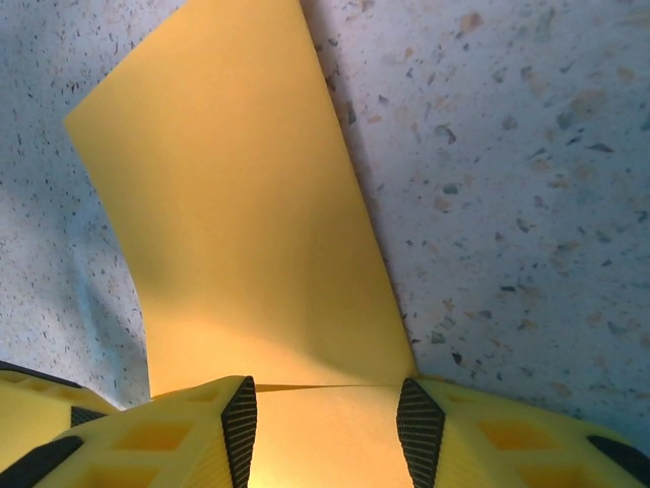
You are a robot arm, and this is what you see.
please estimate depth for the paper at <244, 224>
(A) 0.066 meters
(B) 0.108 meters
(B)
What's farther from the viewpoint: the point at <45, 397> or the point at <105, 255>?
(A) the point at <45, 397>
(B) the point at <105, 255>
(B)
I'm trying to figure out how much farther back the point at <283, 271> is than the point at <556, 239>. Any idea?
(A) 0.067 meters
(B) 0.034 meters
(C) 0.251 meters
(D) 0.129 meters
(B)
